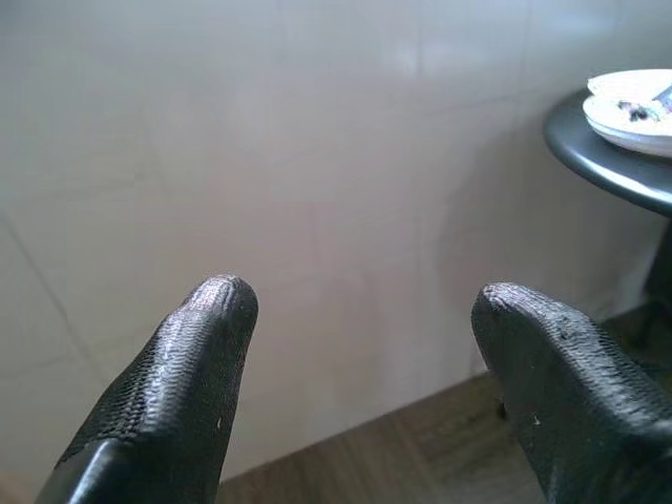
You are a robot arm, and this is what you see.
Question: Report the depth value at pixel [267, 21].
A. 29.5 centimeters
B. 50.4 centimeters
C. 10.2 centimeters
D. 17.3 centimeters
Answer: B

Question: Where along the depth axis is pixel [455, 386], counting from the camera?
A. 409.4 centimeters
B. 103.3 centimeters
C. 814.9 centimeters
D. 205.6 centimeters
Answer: B

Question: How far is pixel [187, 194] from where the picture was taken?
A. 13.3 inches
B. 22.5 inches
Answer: B

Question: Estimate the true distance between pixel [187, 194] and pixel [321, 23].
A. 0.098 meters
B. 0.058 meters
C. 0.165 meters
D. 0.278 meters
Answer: D

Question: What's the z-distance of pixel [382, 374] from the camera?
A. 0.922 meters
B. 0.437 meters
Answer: A

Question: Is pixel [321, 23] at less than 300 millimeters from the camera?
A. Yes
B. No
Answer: B

